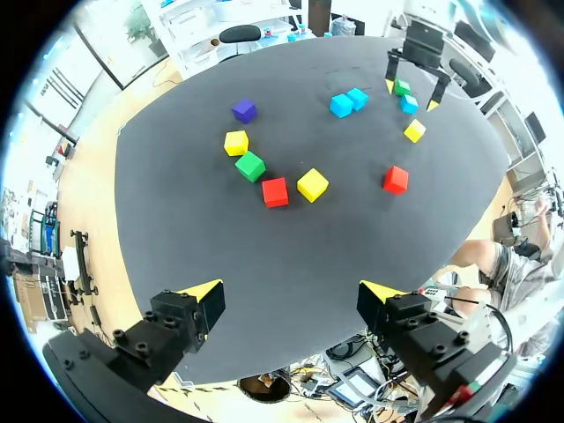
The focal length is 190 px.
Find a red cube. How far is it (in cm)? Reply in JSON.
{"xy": [275, 191], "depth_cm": 24.0}
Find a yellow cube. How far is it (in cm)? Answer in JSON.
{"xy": [312, 184], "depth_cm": 24.0}
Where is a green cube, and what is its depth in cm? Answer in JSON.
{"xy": [249, 165], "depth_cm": 25.0}
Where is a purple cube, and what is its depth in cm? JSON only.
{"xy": [245, 109], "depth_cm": 27.6}
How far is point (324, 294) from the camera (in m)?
0.237
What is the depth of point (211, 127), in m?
0.305
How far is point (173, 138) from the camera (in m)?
0.306
